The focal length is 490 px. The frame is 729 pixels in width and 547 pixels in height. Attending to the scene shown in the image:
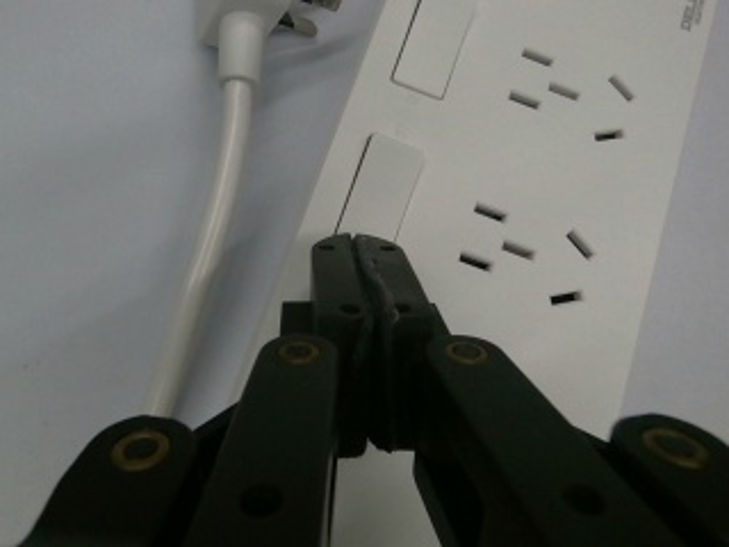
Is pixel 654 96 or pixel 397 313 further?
pixel 654 96

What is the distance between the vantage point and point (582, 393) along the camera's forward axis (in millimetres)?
116

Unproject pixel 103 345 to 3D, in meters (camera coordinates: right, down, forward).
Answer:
(-0.068, 0.019, 0.122)

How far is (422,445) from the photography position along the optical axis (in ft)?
0.255

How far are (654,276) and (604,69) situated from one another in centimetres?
6.1

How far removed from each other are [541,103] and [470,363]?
81mm

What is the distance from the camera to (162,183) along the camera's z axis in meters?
0.130

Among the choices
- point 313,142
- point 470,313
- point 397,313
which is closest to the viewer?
point 397,313

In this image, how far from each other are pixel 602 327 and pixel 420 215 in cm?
4.9

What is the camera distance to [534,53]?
0.127m

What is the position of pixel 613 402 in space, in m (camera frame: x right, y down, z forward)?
(0.056, 0.029, 0.117)

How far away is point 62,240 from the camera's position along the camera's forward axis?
0.123 metres

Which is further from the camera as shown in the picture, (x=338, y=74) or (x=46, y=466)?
(x=338, y=74)

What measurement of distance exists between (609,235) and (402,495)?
0.253 ft

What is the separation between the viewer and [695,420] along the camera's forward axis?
0.146 metres

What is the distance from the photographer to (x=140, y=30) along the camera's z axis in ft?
0.443

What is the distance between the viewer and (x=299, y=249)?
10.7cm
